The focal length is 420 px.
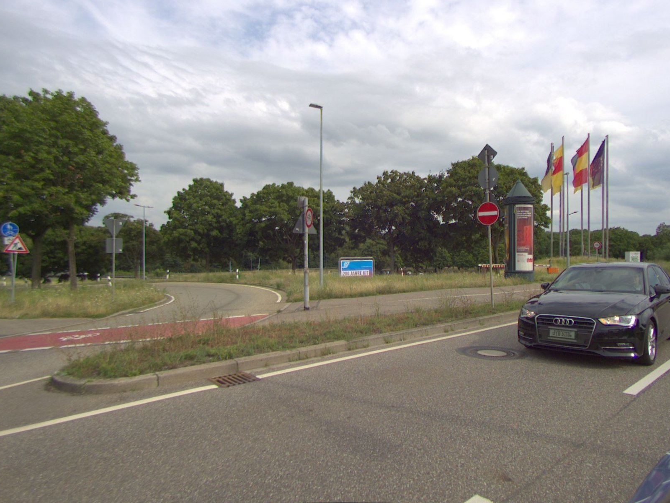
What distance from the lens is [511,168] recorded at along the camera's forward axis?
43413 millimetres

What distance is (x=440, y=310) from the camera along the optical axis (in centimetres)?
1018

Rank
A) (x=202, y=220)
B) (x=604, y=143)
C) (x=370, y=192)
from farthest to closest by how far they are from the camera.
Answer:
(x=604, y=143)
(x=202, y=220)
(x=370, y=192)

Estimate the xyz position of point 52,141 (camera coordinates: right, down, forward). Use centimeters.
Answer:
(-1706, -641, 2555)

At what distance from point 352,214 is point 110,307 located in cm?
3309

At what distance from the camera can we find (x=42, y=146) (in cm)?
2338

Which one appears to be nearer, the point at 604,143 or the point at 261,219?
the point at 261,219

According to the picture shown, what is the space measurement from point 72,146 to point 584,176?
66.8 meters

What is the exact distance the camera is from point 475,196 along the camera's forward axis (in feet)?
134

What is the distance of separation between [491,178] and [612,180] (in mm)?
34414

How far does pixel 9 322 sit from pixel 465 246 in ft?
147

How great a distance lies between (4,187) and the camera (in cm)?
2349

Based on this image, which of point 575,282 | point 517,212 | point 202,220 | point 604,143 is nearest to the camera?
point 575,282

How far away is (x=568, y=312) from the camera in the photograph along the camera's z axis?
5.93m

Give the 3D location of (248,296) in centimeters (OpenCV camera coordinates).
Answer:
(-417, 207, 2023)

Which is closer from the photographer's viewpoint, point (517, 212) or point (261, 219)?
point (517, 212)

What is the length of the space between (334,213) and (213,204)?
15.8 m

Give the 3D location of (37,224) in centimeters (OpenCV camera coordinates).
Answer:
(-2018, -179, 2870)

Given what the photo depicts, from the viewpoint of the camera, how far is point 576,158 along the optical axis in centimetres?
7075

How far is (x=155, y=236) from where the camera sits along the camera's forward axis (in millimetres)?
60529

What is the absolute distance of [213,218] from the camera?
52.8 meters

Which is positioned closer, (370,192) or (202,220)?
(370,192)

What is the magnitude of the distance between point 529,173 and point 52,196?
41820mm
